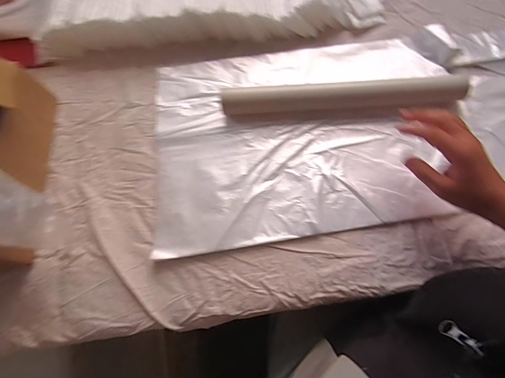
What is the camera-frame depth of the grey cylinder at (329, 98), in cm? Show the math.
Opposite edges: (220, 102), (469, 87)
Physical size parallel to the image plane ≈ 37.3 cm
Apparent size = √((469 − 220)² + (102 − 87)²) = 249 px
Focal length ≈ 300 px
Depth = focal length × physical size ÷ apparent size = 300 × 37.3 ÷ 249 = 44.9 cm
